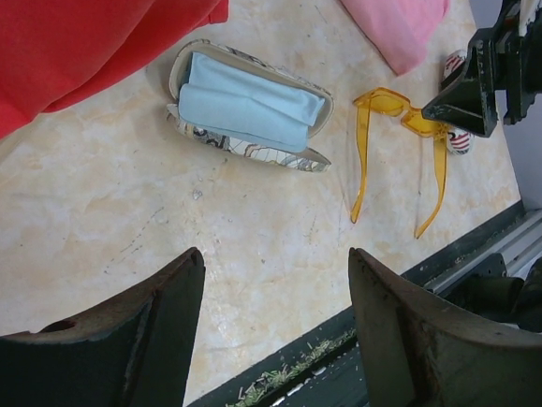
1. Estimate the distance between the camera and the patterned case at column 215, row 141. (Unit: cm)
Approx. 28.3 centimetres.
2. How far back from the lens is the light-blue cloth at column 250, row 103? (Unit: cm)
Approx. 34.3 centimetres.
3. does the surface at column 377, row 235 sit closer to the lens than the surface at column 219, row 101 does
Nope.
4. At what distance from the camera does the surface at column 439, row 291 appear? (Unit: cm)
Approx. 48.8 centimetres.
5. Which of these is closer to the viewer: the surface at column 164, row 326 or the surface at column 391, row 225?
The surface at column 164, row 326.
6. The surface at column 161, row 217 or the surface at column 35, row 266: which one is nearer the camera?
The surface at column 35, row 266.
